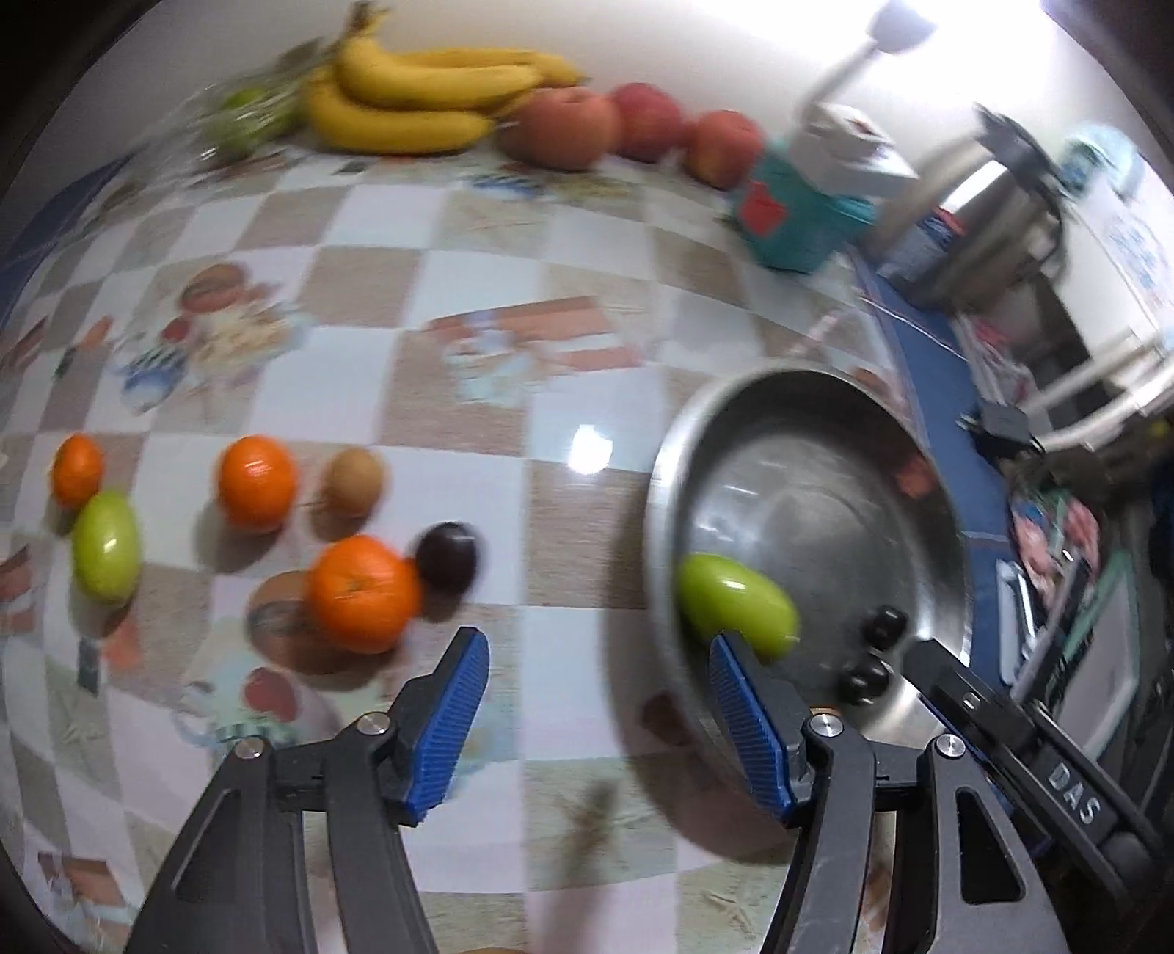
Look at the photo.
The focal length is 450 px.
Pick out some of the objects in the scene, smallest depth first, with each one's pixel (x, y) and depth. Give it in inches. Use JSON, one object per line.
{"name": "orange fruit", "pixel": [257, 480], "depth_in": 5.0}
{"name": "orange fruit", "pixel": [362, 594], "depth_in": 5.0}
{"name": "small brown fruit", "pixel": [353, 484], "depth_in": 5.8}
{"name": "dark purple fruit", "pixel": [446, 555], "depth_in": 6.0}
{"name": "green oval fruit", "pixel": [716, 594], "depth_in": 6.5}
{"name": "dark purple fruit", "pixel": [869, 676], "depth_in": 7.4}
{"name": "dark purple fruit", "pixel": [884, 627], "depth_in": 7.9}
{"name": "metal bowl", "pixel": [792, 472], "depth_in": 9.1}
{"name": "teal box", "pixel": [788, 224], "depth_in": 9.8}

